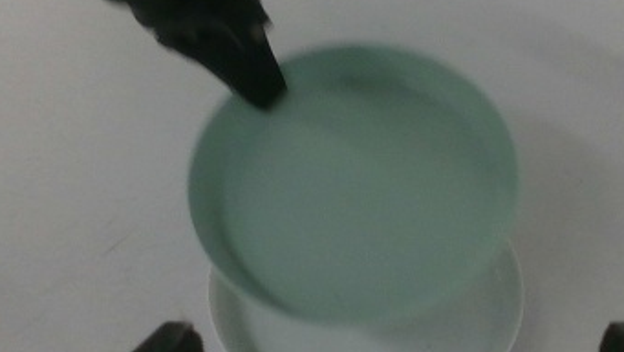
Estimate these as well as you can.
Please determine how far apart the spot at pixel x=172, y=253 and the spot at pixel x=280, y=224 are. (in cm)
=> 11.4 centimeters.
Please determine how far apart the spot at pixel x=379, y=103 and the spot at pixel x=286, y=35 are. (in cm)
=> 21.9 centimeters.
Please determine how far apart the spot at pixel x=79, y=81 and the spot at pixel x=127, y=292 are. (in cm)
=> 20.6 centimeters.
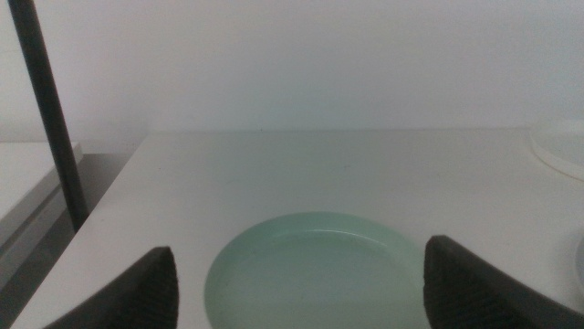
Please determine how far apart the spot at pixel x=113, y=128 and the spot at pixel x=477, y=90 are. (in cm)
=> 56.1 centimeters.
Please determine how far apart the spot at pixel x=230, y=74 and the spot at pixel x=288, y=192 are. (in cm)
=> 22.5 centimeters.
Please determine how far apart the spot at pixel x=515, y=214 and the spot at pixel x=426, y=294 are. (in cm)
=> 37.8 centimeters.
